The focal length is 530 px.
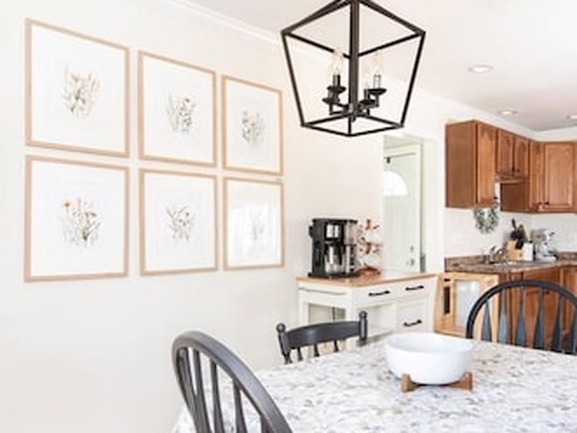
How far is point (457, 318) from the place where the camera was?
4.29 metres

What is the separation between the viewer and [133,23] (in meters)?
2.81

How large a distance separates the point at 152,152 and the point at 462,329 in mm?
2875

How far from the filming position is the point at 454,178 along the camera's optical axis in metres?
4.63

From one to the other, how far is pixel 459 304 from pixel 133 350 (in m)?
2.74

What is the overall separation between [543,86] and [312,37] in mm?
2072

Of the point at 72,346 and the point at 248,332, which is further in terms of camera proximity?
the point at 248,332

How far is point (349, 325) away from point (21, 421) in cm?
149

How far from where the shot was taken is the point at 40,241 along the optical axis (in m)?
2.45

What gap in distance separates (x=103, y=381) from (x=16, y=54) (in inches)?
58.0

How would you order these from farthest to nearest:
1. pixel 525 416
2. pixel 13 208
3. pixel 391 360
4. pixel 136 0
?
1. pixel 136 0
2. pixel 13 208
3. pixel 391 360
4. pixel 525 416

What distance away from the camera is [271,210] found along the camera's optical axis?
3.26m

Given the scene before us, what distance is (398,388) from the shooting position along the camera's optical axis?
146cm

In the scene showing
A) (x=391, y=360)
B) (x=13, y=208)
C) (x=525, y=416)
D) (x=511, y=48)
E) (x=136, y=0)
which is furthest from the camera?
(x=511, y=48)

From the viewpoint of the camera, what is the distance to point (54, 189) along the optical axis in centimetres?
250

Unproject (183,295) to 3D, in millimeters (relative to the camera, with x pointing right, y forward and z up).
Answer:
(-544, 2888, -433)

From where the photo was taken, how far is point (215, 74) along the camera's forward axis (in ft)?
10.2

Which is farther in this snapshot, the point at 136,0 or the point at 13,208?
the point at 136,0

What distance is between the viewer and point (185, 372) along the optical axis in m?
1.14

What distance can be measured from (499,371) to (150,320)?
179cm

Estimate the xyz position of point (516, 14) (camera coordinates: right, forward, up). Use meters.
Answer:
(1.25, 2.91, 1.09)

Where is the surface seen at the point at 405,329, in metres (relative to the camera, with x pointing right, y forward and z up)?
(0.78, 3.43, -0.75)
